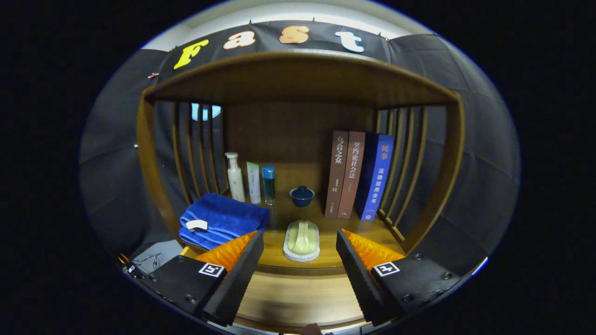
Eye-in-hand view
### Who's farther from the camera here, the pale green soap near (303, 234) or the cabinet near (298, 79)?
the pale green soap

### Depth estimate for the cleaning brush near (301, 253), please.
25.3 cm

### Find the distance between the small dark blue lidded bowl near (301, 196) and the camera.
44.5 cm

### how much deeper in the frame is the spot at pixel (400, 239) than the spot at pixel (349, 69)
12.9 cm

